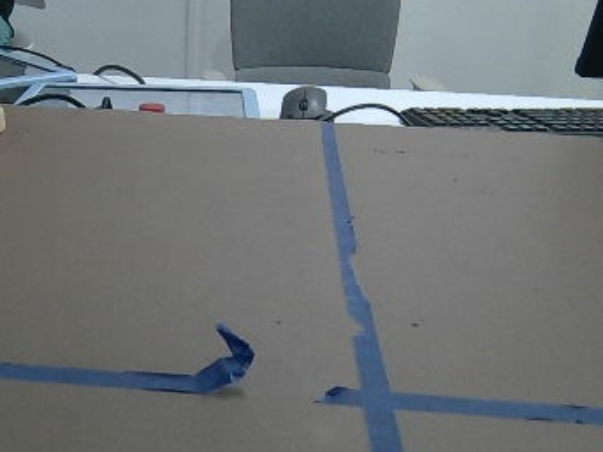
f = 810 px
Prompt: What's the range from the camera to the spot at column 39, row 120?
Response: around 600 mm

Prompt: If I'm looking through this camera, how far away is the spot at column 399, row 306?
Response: around 351 mm

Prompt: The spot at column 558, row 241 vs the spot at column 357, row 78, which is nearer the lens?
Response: the spot at column 558, row 241

